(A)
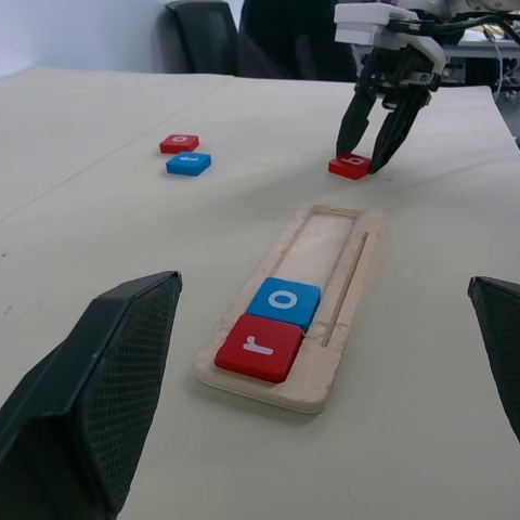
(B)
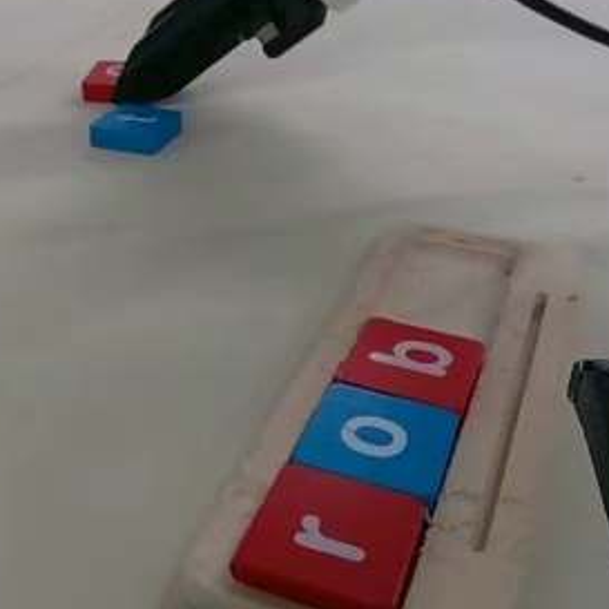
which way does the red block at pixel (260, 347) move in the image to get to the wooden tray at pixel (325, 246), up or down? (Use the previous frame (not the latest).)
up
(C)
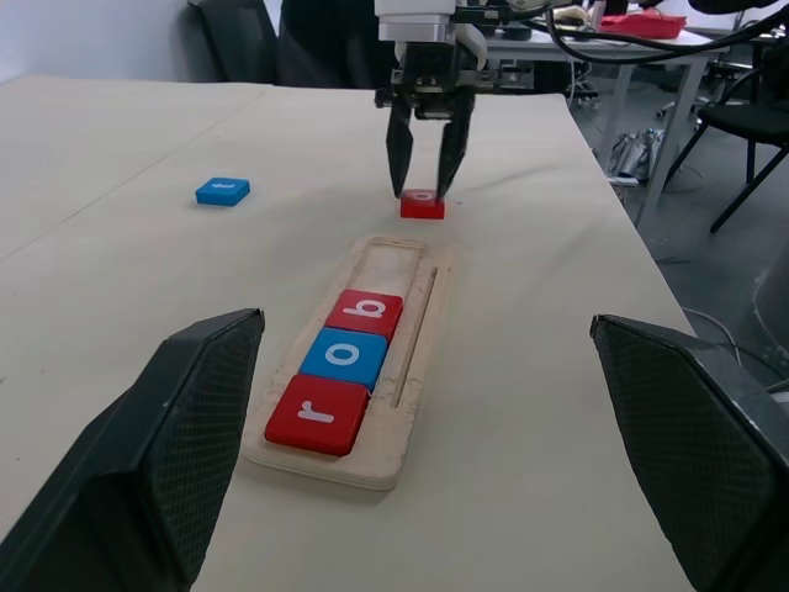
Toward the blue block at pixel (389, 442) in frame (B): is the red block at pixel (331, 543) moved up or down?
up
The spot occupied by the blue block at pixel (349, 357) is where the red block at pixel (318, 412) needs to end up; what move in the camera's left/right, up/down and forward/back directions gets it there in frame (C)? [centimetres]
0.9 cm to the right / 1.8 cm up / 2.7 cm forward
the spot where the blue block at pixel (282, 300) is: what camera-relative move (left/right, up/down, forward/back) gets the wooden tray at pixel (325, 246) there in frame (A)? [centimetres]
2.5 cm to the left / 2.9 cm down / 5.6 cm back
